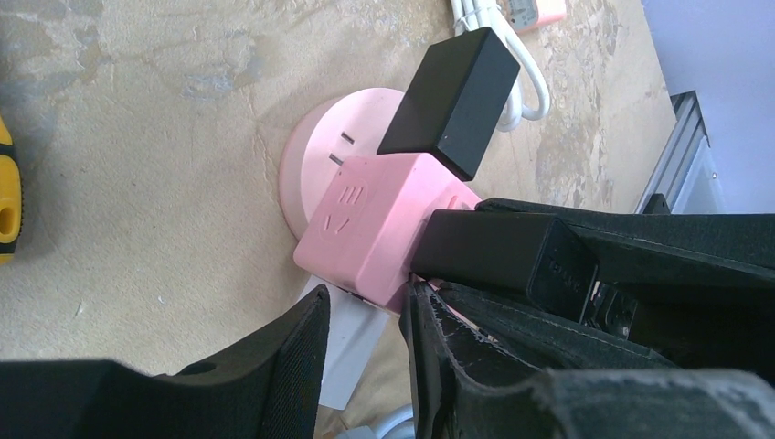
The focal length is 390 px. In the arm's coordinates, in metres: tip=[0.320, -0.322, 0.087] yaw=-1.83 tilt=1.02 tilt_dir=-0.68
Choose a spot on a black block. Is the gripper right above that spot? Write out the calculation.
Black block: at (445, 121)
Going straight down, the gripper lands at: (372, 287)
Offset right in the image ≈ 0.035 m
Offset up in the image ≈ 0.069 m
Image right, in the arm's axes = (cos(yaw), sin(yaw)) = (cos(-1.83), sin(-1.83)) = (-0.256, -0.967)
Image up, in the arm's axes = (-sin(yaw), cos(yaw)) = (0.967, -0.256)
Move = offset right * image right + offset up * image up = 0.035 * (-0.256, -0.967) + 0.069 * (0.967, -0.256) = (0.058, -0.052) m
Goal = tip + move = (0.320, -0.322) + (0.058, -0.052) = (0.378, -0.374) m
Length of the move = sqrt(0.058^2 + (-0.052)^2) = 0.078 m
Lined up (within 0.02 m)? 0.078 >= 0.02, so no
